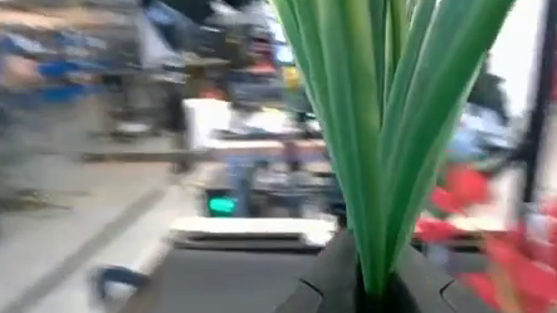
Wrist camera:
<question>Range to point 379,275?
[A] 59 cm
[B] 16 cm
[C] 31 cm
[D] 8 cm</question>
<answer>[D] 8 cm</answer>
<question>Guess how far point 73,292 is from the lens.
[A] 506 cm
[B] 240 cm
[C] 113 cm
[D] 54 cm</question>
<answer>[B] 240 cm</answer>
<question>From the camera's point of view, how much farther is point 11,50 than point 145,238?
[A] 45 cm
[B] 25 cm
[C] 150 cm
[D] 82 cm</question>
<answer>[C] 150 cm</answer>
